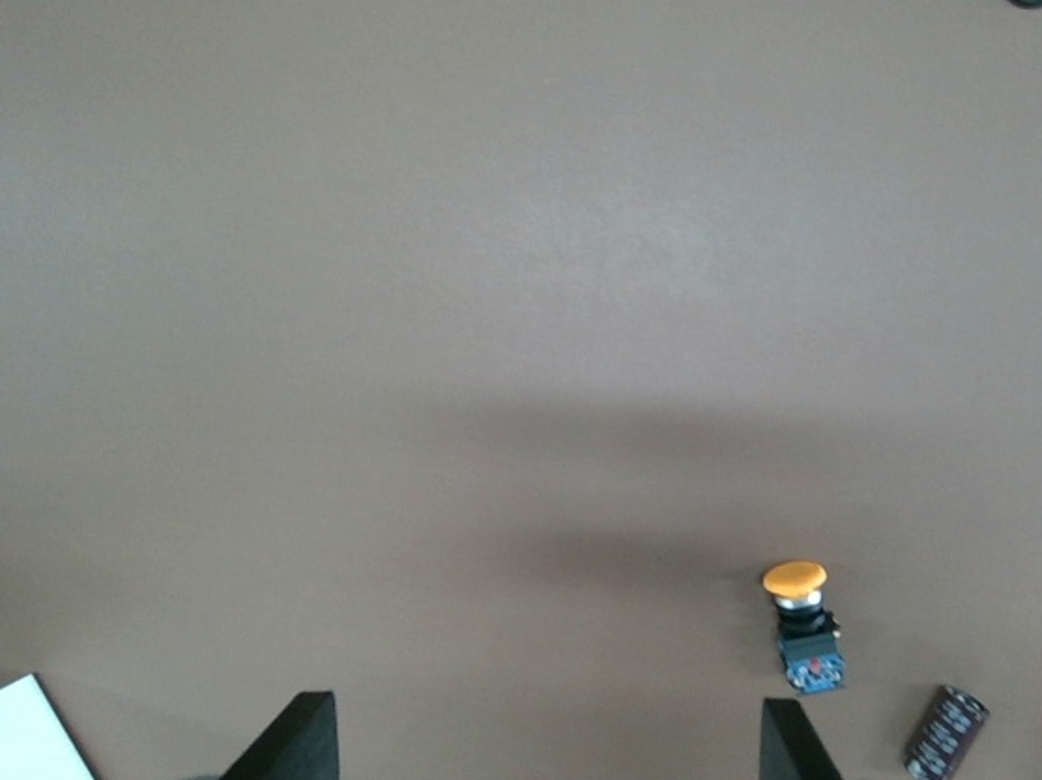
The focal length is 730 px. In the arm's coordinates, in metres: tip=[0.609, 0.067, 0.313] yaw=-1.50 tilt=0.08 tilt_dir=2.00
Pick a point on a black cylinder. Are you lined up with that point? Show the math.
Black cylinder: at (951, 736)
Where the gripper would land: (617, 474)
Gap right in the picture ≈ 0.214 m
Gap up in the picture ≈ -0.169 m
Picture right, in the arm's axes = (cos(yaw), sin(yaw)) = (cos(-1.50), sin(-1.50)) = (0.071, -0.997)
Picture up, in the arm's axes = (-sin(yaw), cos(yaw)) = (0.997, 0.071)
Move = gap right × picture right + gap up × picture up = 0.214 × (0.071, -0.997) + (-0.169) × (0.997, 0.071) = (-0.153, -0.225) m
Goal = tip + move = (0.609, 0.067) + (-0.153, -0.225) = (0.456, -0.158) m
Distance to move = √((-0.153)² + (-0.225)²) = 0.272 m
Lined up (within 0.02 m)? 0.272 ≥ 0.02, so no
